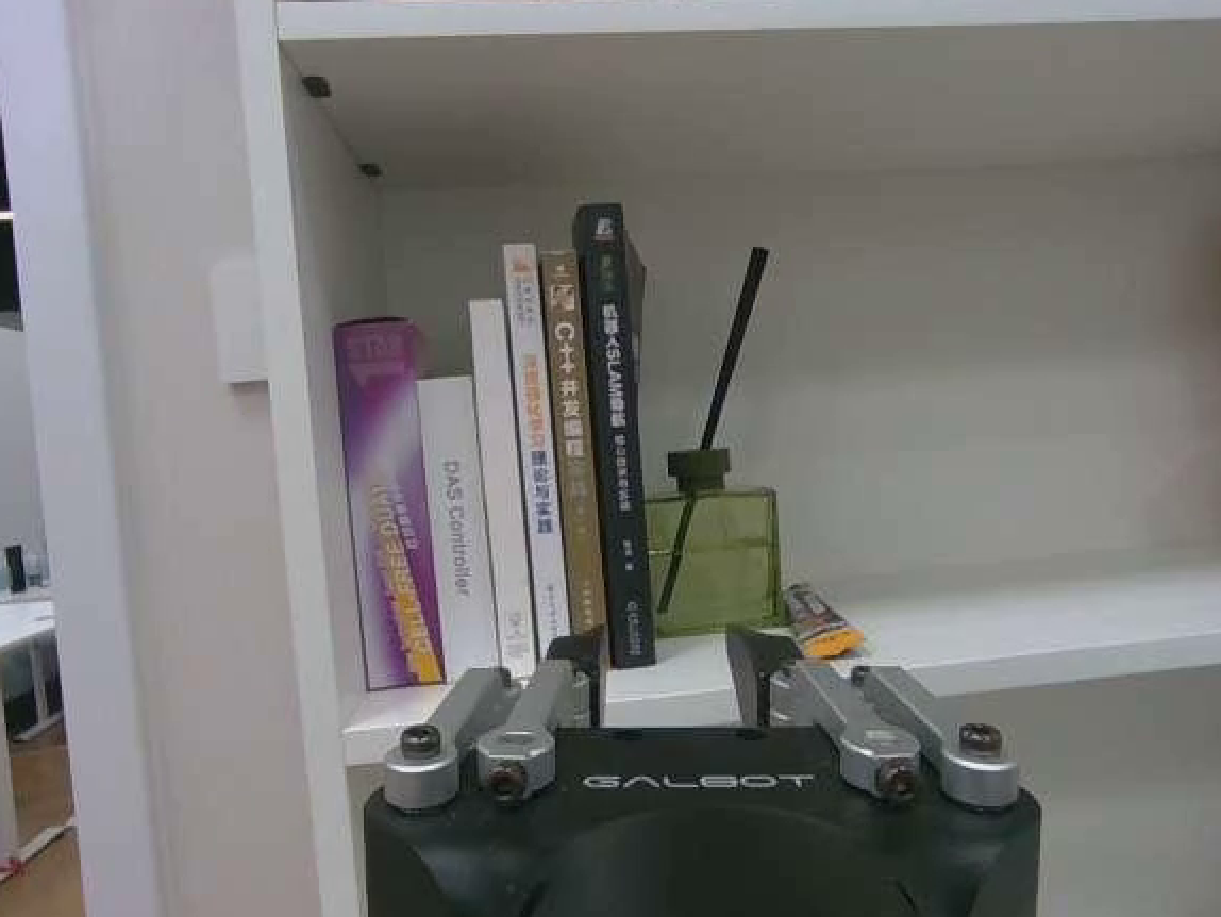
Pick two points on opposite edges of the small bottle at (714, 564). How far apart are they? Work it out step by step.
Physical size: about 11.5 cm
Edge pixels: (707, 452), (719, 630)
Size in pixels = sqrt((719 - 707)^2 + (630 - 452)^2) = 178 px
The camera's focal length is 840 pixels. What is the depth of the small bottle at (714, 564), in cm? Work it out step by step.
Depth = focal length * physical size / size in pixels = 840 * 11.5 / 178 = 54.3 cm
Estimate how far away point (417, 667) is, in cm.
46.5
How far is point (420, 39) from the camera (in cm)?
39.7
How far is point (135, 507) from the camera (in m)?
0.630
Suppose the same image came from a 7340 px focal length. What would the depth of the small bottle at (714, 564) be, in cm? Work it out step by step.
Depth = focal length * physical size / size in pixels = 7340 * 11.5 / 178 = 474.2 cm
